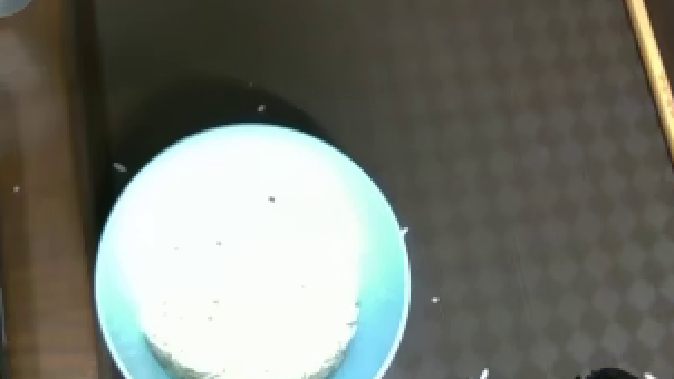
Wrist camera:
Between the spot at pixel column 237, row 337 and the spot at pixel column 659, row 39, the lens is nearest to the spot at pixel column 237, row 337.
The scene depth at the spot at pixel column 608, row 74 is thirty-eight centimetres.
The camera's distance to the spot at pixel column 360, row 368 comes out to twenty-nine centimetres.
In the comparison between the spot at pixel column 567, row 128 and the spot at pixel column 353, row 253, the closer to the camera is the spot at pixel column 353, row 253.
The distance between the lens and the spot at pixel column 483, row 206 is thirty-five centimetres.
